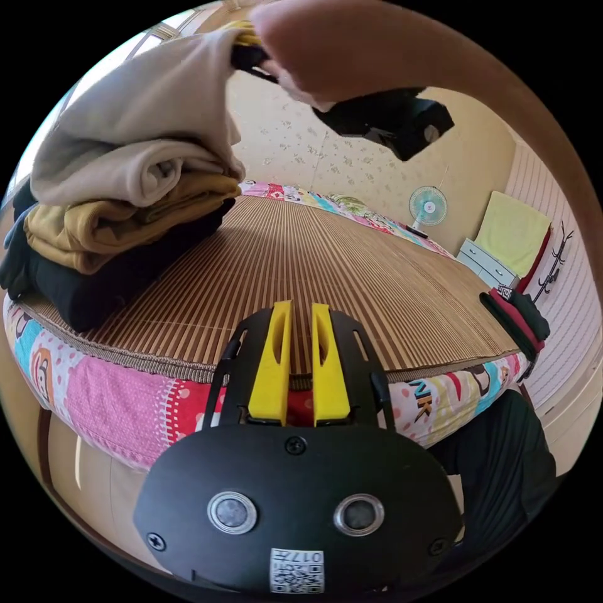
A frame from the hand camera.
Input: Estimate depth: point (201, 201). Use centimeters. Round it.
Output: Roughly 20 centimeters.
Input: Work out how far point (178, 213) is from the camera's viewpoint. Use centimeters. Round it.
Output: Somewhere near 17 centimeters.
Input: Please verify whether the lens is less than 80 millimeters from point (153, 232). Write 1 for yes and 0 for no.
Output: 0
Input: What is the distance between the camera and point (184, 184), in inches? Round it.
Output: It's about 6 inches away.
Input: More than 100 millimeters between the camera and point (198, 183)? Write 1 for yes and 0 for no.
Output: 1
